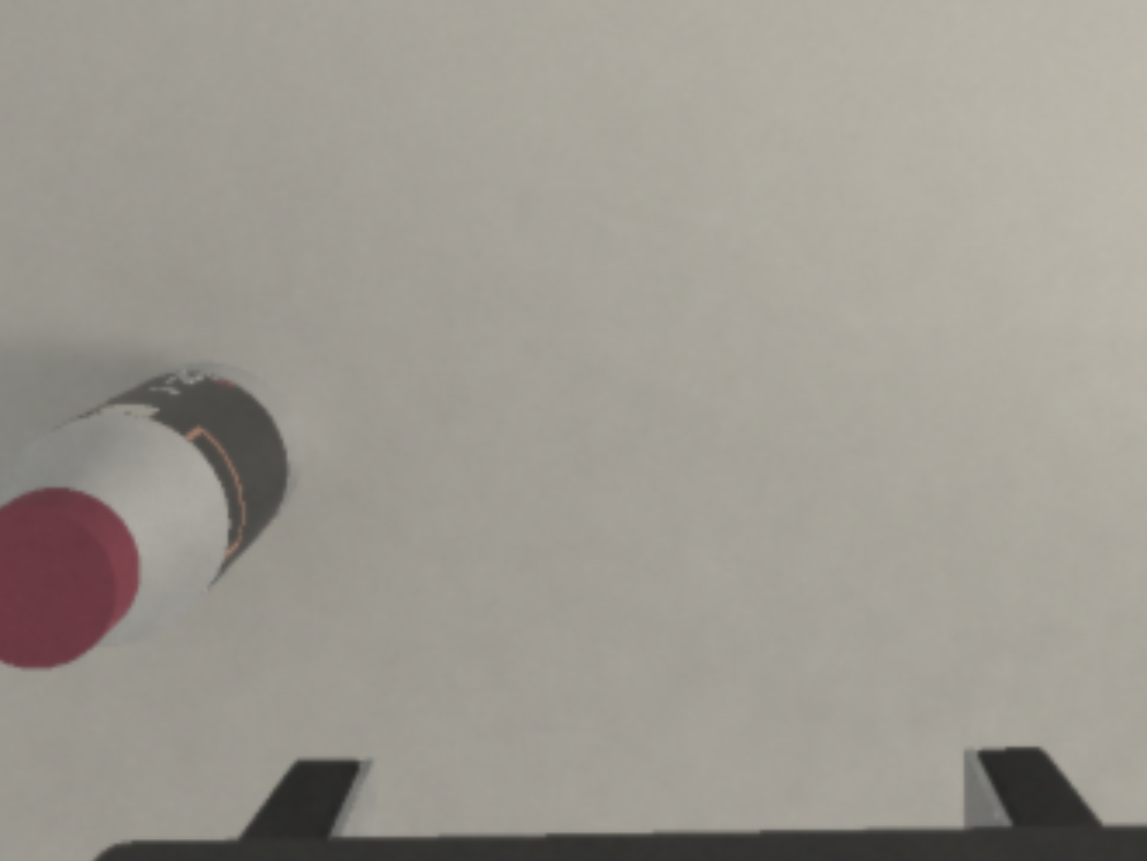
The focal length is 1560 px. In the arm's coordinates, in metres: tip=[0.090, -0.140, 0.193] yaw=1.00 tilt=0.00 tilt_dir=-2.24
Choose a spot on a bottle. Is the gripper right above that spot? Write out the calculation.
Bottle: at (126, 516)
Where the gripper would land: (667, 415)
Gap right in the picture: about -0.101 m
Gap up in the picture: about 0.000 m
Picture right, in the arm's axes = (cos(yaw), sin(yaw)) = (cos(1.00), sin(1.00)) = (0.540, 0.841)
Picture up, in the arm's axes = (-sin(yaw), cos(yaw)) = (-0.841, 0.540)
Move = gap right * picture right + gap up * picture up = -0.101 * (0.540, 0.841) + 0.000 * (-0.841, 0.540) = (-0.055, -0.085) m
New position = tip + move = (0.090, -0.140) + (-0.055, -0.085) = (0.035, -0.225) m
Length of the move = sqrt((-0.055)^2 + (-0.085)^2) = 0.101 m
Lined up (within 0.02 m)? 0.101 >= 0.02, so no
